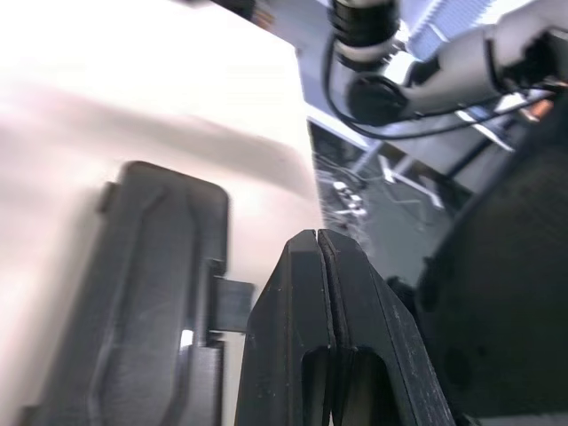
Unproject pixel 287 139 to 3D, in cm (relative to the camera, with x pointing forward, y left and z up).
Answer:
(43.7, -0.5, 9.2)

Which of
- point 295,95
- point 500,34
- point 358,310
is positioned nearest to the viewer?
point 358,310

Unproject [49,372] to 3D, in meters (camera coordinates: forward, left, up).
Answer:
(0.166, 0.112, -0.076)

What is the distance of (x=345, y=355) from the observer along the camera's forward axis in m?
0.06

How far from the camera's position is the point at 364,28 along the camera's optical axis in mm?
314

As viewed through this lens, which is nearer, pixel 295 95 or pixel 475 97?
pixel 475 97

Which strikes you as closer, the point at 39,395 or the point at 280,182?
the point at 39,395

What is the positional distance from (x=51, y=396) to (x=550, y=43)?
0.40 m

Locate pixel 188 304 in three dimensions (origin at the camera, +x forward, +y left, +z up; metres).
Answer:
(0.202, 0.055, -0.053)

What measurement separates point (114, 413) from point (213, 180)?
20.4 centimetres

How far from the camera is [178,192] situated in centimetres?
25.3

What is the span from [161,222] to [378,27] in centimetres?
25.2

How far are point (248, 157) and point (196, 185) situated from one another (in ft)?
0.39

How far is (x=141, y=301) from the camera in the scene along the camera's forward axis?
192mm

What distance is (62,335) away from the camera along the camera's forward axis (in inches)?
7.01

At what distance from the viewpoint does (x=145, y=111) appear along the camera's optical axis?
0.34 m

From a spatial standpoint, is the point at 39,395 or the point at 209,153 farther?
the point at 209,153

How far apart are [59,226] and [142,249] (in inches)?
2.12

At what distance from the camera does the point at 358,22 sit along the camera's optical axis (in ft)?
1.02

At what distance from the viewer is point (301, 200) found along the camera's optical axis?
370 millimetres

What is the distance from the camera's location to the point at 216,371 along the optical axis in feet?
0.61

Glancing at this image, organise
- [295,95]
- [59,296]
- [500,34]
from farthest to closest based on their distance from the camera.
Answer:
1. [295,95]
2. [500,34]
3. [59,296]

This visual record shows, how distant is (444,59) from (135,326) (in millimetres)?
352
